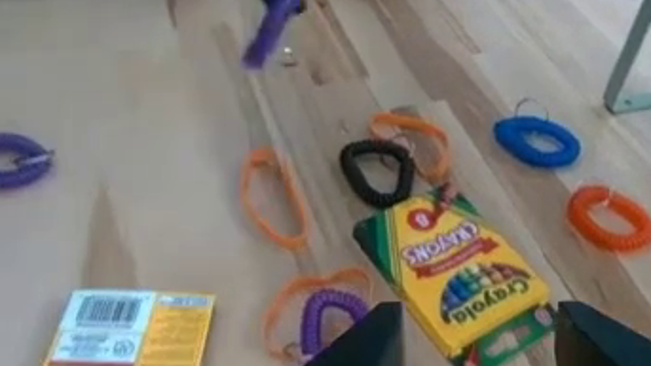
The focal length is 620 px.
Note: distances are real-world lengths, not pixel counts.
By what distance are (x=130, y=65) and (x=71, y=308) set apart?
0.713ft

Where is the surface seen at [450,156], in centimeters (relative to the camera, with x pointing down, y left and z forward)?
(-1.8, -8.7, 41.5)

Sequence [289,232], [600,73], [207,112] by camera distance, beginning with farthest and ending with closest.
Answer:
1. [600,73]
2. [207,112]
3. [289,232]

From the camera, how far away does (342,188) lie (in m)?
0.397

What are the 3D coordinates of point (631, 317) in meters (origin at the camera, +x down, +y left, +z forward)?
(0.077, -0.173, 0.322)

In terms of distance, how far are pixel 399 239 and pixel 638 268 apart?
0.148 metres

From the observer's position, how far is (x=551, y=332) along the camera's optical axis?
31.7cm

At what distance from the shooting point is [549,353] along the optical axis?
12.17 inches

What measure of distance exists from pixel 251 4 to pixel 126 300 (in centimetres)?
30.2

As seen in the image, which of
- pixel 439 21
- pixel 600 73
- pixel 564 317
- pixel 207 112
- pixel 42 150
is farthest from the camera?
pixel 439 21

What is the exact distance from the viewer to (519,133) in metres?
0.425

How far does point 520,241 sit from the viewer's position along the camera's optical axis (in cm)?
36.2

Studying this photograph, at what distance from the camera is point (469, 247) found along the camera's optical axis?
348mm

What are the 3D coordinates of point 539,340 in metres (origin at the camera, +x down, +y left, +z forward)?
(0.085, -0.116, 0.315)

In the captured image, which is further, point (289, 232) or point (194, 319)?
point (289, 232)

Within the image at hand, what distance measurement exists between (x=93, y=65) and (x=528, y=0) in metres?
0.373

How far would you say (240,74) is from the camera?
1.568 feet

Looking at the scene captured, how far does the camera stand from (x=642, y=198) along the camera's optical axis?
0.385 m

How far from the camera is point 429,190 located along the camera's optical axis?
393 mm

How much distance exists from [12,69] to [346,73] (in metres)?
0.235

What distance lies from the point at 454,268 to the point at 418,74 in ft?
0.639

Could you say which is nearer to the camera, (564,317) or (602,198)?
(564,317)

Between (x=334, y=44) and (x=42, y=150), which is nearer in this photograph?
(x=42, y=150)
